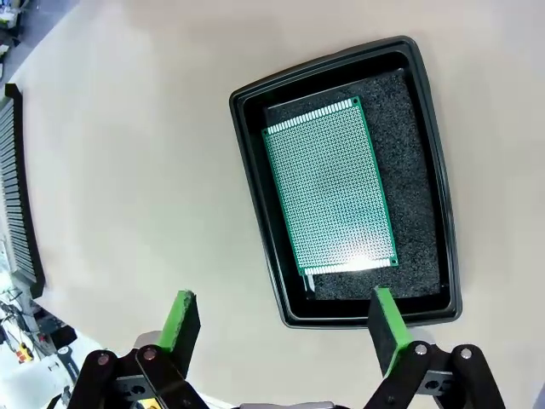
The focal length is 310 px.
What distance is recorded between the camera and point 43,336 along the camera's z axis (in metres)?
1.51

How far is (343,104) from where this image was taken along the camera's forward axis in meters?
0.20

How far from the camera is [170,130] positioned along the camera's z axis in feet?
0.95

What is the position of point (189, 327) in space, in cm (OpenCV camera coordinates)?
(-3.5, 4.7, 11.6)

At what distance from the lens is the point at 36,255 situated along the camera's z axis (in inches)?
20.90

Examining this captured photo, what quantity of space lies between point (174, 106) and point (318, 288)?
0.714 ft

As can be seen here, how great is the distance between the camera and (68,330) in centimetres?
171.7

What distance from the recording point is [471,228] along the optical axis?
7.37 inches

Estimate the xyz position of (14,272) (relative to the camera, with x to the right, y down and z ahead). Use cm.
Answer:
(-69.6, 16.0, 59.5)

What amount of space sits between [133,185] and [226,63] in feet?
0.59

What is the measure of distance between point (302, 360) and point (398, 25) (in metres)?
0.30

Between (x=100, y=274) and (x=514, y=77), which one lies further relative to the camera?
(x=100, y=274)

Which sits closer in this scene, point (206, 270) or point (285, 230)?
point (285, 230)

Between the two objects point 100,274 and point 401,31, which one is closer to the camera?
point 401,31

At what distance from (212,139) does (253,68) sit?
74 millimetres

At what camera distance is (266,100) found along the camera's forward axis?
21.8 cm

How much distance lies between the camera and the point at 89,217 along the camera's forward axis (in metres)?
0.39
